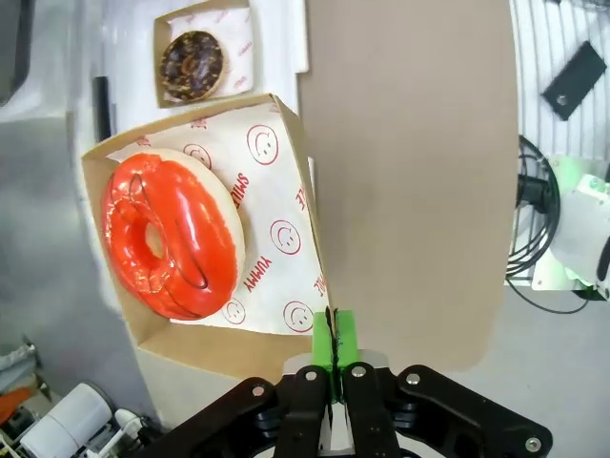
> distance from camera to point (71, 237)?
Looks like 1.861 m.
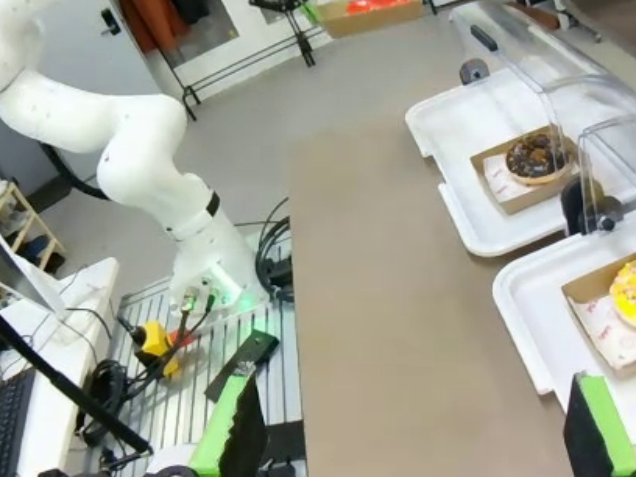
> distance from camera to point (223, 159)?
Looks like 3.423 m.
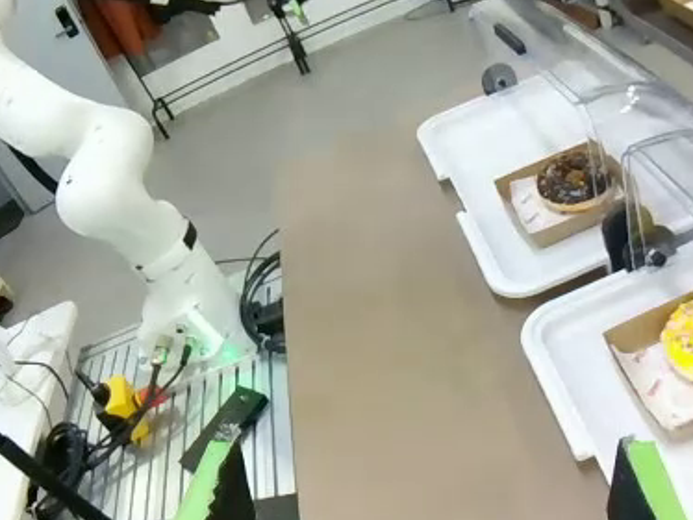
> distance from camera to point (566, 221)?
Looks like 0.716 m.
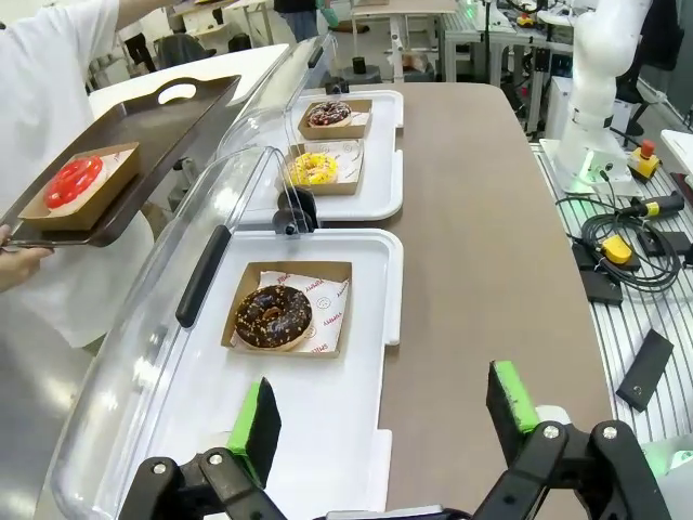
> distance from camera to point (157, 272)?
Looks like 0.337 m.
